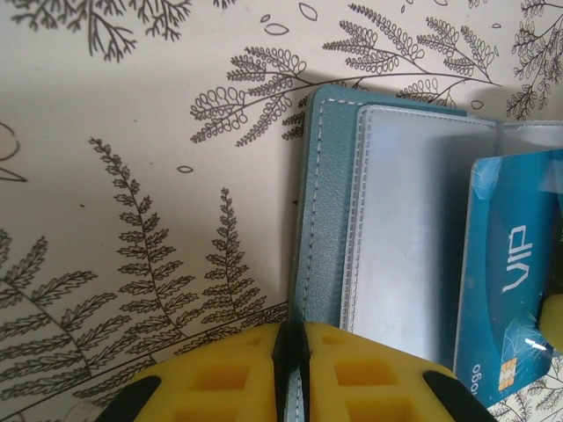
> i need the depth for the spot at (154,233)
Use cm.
7.4
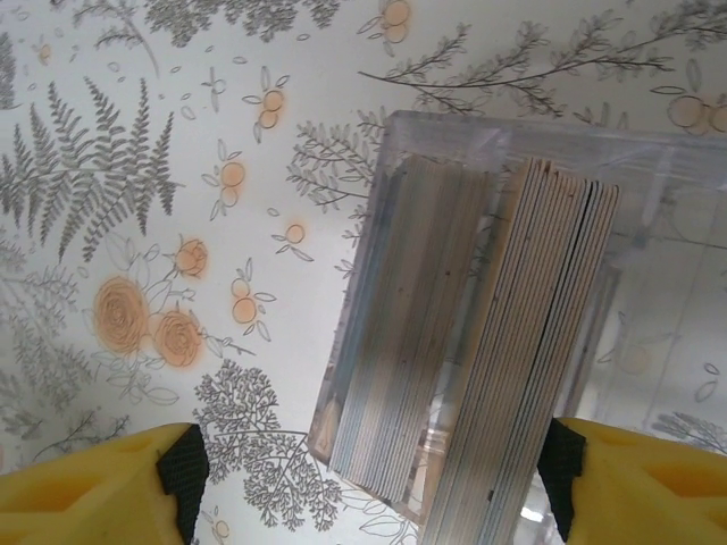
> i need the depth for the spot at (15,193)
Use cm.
26.3
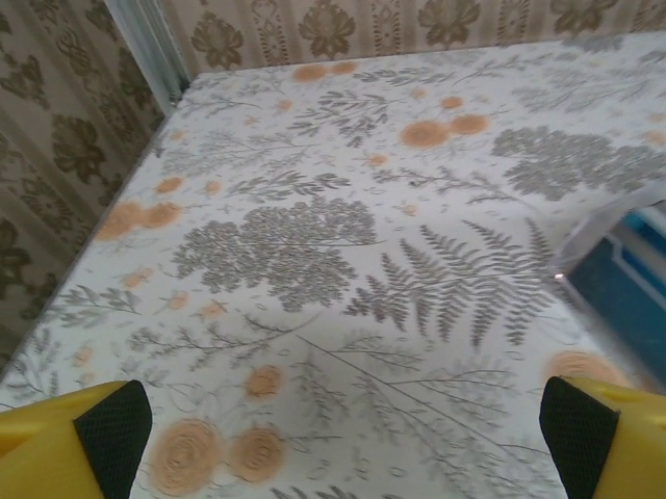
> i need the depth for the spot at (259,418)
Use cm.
22.5
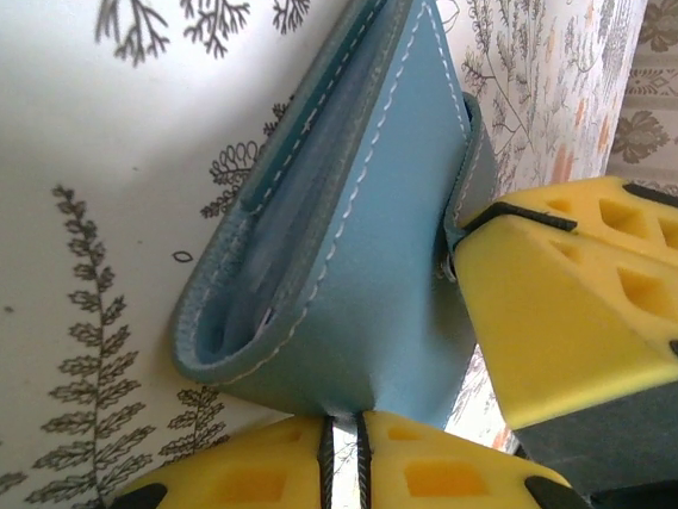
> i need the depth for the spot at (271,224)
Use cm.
6.8
